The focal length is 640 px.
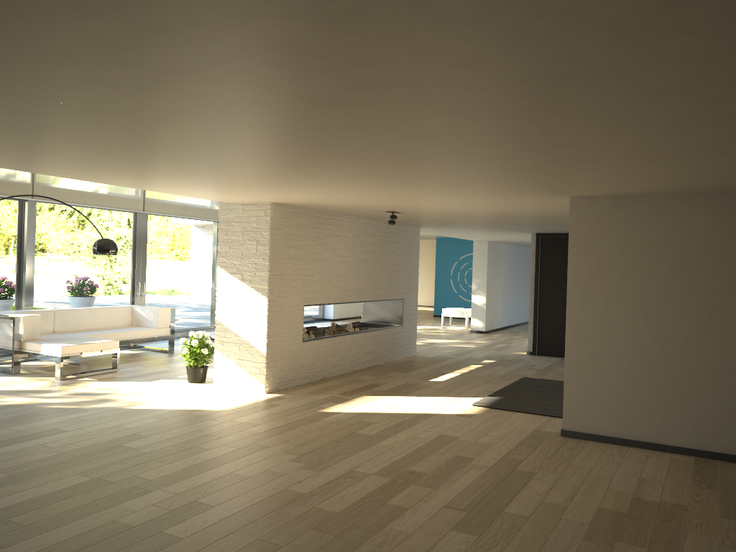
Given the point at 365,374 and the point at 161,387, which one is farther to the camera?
the point at 365,374

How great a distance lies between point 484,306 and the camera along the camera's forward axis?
1337cm

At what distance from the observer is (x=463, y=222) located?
330 inches

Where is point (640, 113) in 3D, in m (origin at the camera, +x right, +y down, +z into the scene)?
(1.05, -0.59, 2.46)

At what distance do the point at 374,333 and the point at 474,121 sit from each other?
606 centimetres

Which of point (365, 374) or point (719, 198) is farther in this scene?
point (365, 374)

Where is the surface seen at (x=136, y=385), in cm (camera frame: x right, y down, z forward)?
(-243, 124, 672)

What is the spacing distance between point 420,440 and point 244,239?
2914mm

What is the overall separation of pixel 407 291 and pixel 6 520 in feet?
22.0

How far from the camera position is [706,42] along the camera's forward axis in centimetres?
169

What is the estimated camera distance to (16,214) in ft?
27.8

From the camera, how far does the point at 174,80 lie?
2209 millimetres

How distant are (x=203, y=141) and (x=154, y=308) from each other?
616 centimetres

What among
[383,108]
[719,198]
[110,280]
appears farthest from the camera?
[110,280]

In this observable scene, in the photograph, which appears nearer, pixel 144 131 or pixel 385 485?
pixel 144 131

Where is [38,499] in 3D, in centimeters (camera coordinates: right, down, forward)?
(-180, 127, 348)

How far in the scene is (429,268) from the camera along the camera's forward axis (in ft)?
71.7

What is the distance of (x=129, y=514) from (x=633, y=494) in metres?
2.91

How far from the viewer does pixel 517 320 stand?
51.1 feet

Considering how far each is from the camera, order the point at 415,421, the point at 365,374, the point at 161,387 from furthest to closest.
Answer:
the point at 365,374 > the point at 161,387 > the point at 415,421

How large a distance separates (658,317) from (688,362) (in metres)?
0.39

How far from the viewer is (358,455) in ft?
14.7

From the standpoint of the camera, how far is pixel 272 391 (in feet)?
21.6
